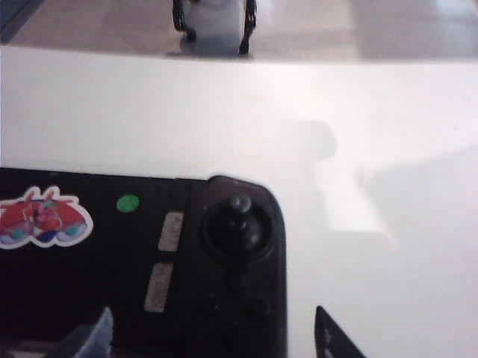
Question: The twin stick at pixel [240, 203]: how far in front of the fingers, along the direction the hand points?
(A) 2.2 in
(B) 3.7 in
(C) 1.3 in
(D) 0.8 in
Answer: A

Question: Should the TCP slide left or right to align with the red cartoon sticker at pixel [41, 215]?
(A) left
(B) right
Answer: A

Question: Please say distance from gripper finger tip until the remote control at pixel [172, 261].
(A) 2.0 in
(B) 5.2 in
(C) 3.2 in
Answer: A

Question: 0.97 in forward along the gripper axis — would that still leave it short of the red cartoon sticker at pixel [41, 215]?
(A) Yes
(B) No
Answer: A

